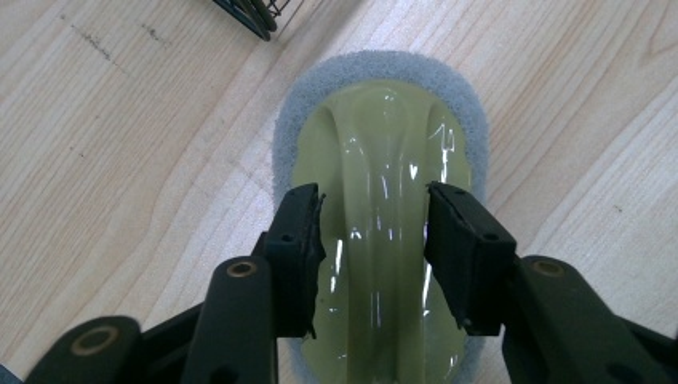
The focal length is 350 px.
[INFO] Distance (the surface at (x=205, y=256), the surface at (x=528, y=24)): 6.7 inches
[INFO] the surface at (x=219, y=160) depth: 6.1 inches
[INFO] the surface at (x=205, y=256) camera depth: 6.2 inches
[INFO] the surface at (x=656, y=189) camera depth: 5.5 inches
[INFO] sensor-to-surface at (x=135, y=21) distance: 6.1 inches
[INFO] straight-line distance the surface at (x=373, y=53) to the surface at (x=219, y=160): 3.2 inches
